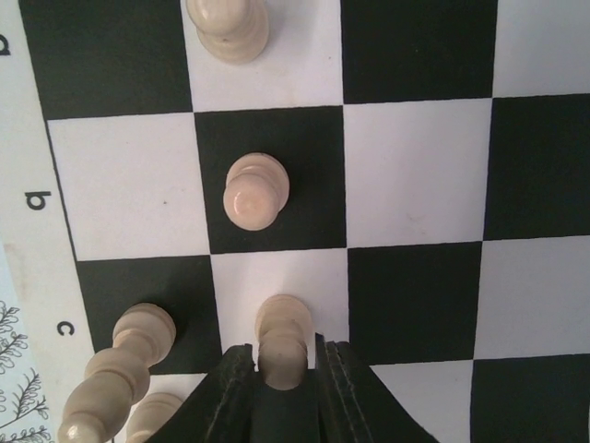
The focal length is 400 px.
Give me the range from the camera to pixel (438,63). (in inches) Return JSON. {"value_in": 3.8}
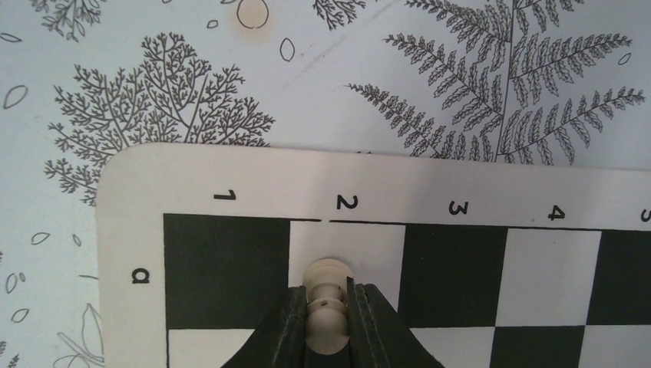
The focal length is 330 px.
Give me the range from the camera to pixel (129,142). (in inches) Return JSON. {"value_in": 3.7}
